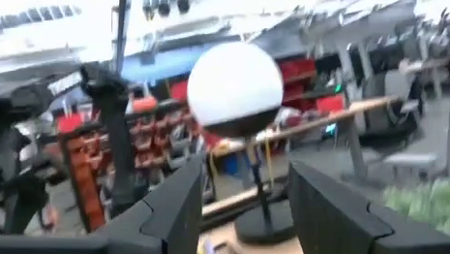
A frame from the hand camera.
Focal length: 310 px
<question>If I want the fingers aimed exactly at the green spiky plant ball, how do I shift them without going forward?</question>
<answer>0.211 meters right and 0.131 meters down</answer>
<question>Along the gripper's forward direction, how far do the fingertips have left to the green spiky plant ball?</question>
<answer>0.164 meters</answer>
